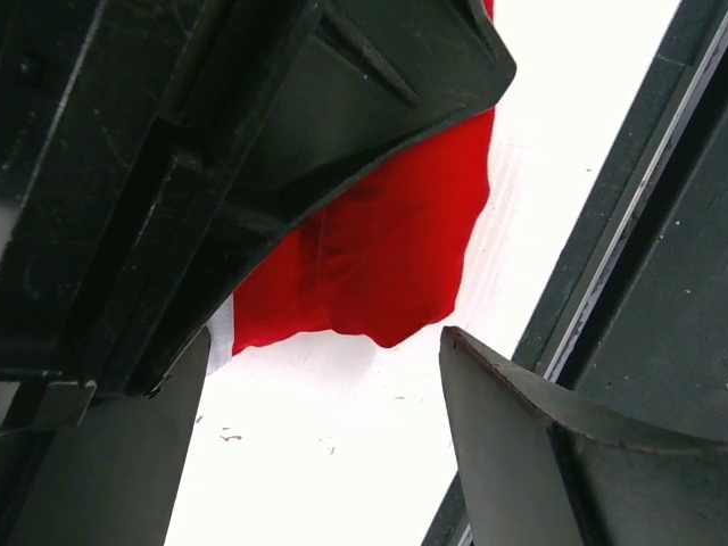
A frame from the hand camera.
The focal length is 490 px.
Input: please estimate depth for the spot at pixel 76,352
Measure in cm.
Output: Roughly 7.1 cm.
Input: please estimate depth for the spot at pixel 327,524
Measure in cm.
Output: Roughly 23.6 cm.
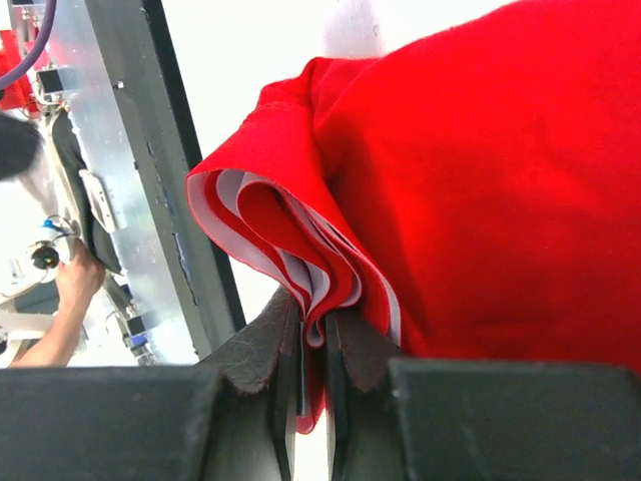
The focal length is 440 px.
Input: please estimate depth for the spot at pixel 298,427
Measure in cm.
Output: Roughly 11.0 cm.
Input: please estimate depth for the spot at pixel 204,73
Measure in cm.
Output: Roughly 19.5 cm.
